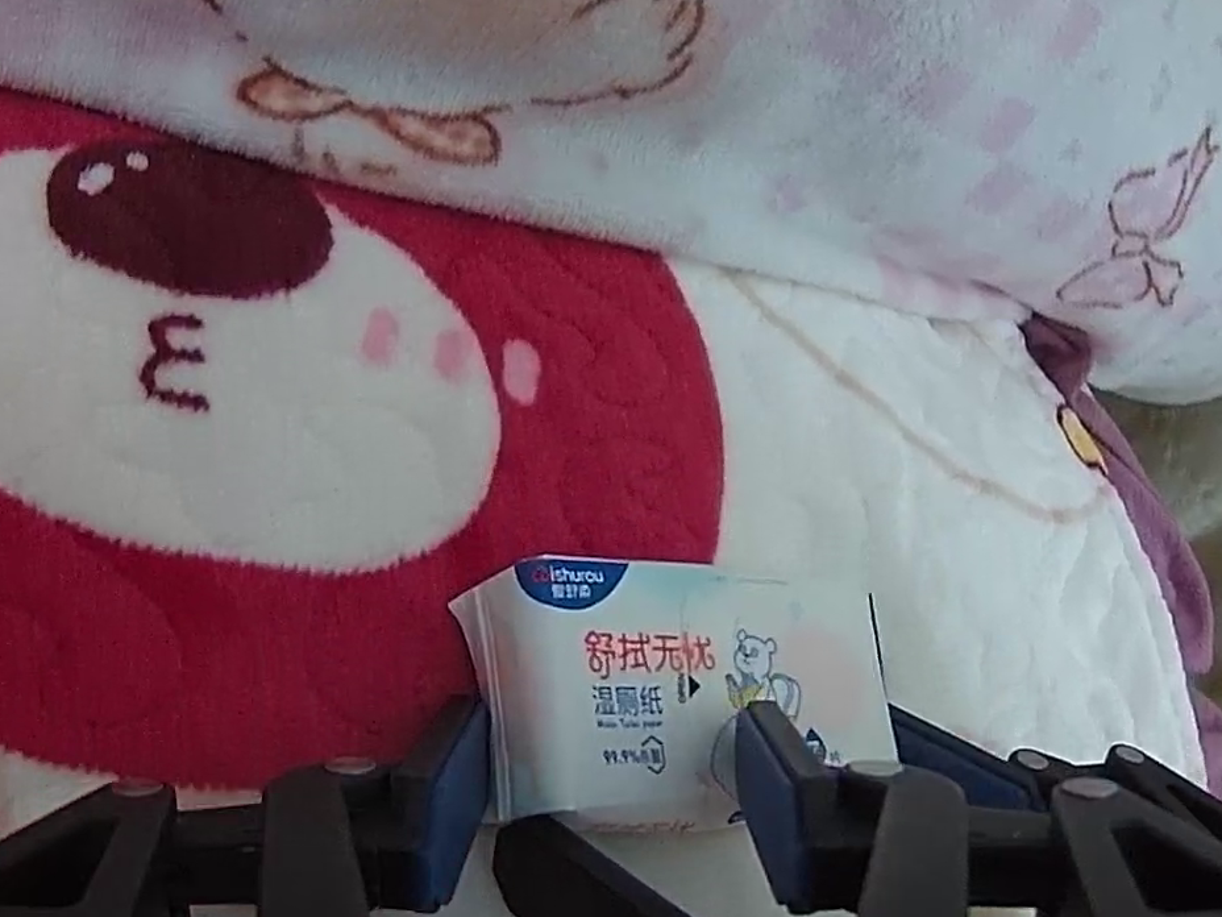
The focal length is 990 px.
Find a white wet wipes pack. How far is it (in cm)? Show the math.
Position in the image: (614, 671)
Edges: (664, 829), (680, 565)
Size in pixels = sqrt((680 - 664)**2 + (829 - 565)**2) = 264 px
True size ~ 4.3 cm
Distance = focal length * true size / size in pixels = 990 * 4.3 / 264 = 16.1 cm
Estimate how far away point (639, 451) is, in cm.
19.5
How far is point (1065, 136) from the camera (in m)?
0.217
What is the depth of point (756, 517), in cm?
20.5
